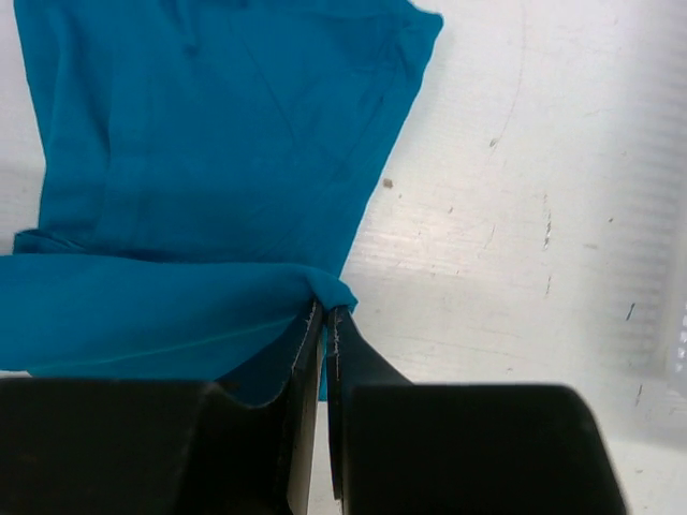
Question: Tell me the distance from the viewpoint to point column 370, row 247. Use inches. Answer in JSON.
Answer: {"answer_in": 10.5}

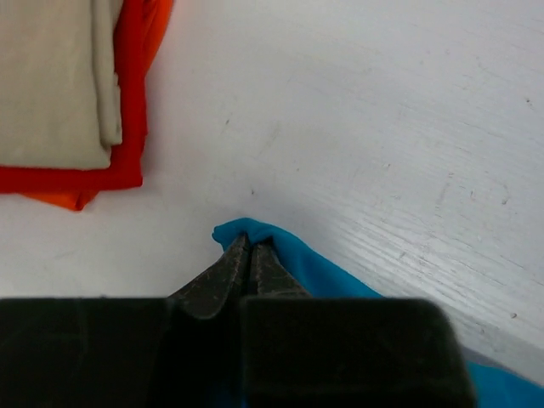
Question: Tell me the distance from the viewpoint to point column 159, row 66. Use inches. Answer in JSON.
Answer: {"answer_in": 8.9}

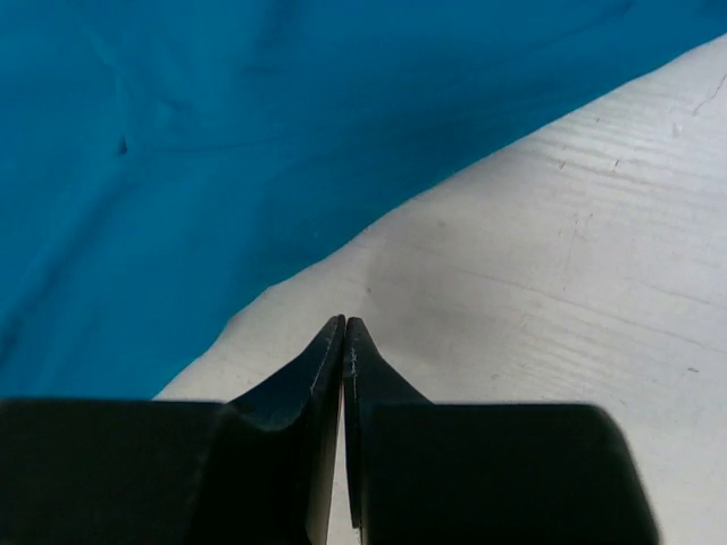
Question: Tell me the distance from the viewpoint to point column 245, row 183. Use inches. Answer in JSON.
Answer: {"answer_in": 6.5}

